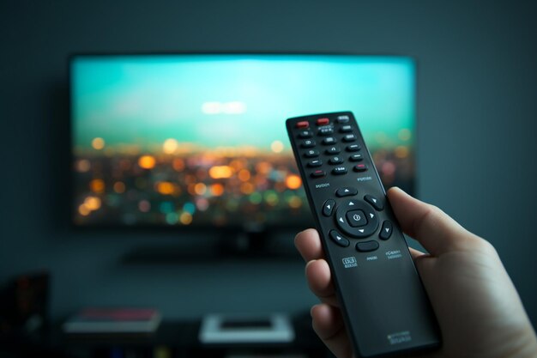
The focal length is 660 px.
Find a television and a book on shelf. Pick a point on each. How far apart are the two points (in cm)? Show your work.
Television: pixel (221, 133), depth ≈ 187.3 cm
Book on shelf: pixel (113, 321), depth ≈ 179.3 cm
Offset in the image plane ≈ 59.1 cm
Depth offset = 187.3 − 179.3 = 8.0 cm
Straight-line distance = √(offset in the image plane² + depth offset²) = √(59.1² + 8.0²) = 59.6 cm
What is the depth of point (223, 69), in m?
1.853
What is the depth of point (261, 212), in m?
1.879
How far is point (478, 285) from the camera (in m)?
1.098
